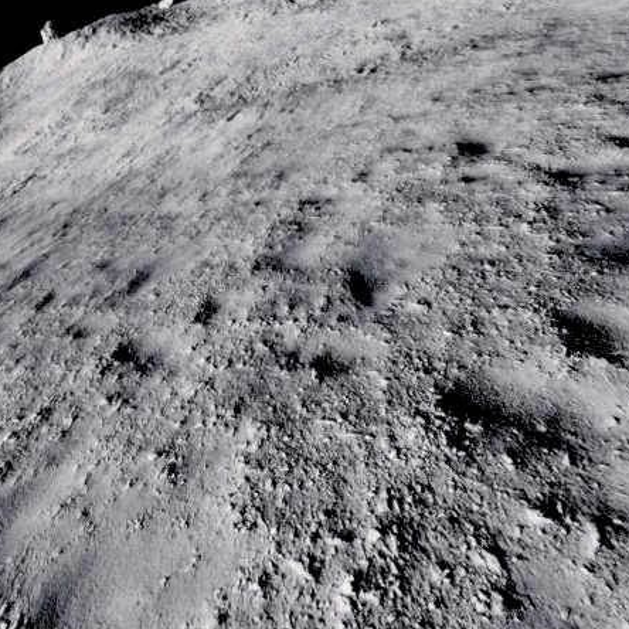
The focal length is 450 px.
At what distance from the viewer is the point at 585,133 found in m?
6.40

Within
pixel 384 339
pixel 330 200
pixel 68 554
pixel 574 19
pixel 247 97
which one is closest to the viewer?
pixel 68 554

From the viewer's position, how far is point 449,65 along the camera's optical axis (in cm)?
1304

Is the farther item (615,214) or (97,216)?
(97,216)

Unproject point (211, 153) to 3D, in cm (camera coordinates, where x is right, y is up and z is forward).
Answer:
(-306, 486, 1470)

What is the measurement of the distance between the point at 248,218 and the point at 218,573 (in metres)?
6.65

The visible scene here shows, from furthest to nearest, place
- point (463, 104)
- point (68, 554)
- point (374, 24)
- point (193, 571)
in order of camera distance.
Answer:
point (374, 24)
point (463, 104)
point (68, 554)
point (193, 571)

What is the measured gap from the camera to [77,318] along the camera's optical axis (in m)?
6.99

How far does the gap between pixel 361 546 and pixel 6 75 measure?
268 ft

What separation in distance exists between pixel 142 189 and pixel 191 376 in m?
10.8

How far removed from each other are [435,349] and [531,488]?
1449 mm

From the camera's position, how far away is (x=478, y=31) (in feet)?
49.9

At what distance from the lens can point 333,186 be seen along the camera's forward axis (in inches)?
328

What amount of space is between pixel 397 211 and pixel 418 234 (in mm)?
967

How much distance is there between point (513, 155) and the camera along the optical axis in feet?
21.9

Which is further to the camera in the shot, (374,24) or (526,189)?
(374,24)

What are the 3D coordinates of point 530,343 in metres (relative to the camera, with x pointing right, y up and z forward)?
(1.64, -0.23, 3.27)

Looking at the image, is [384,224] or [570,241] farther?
[384,224]

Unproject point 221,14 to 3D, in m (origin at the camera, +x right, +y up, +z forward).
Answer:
(-9.02, 29.98, 49.34)

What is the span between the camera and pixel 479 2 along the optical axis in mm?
18426

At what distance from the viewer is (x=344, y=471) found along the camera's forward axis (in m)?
2.88

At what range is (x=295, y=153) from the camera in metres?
11.2

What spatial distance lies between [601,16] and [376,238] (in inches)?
444
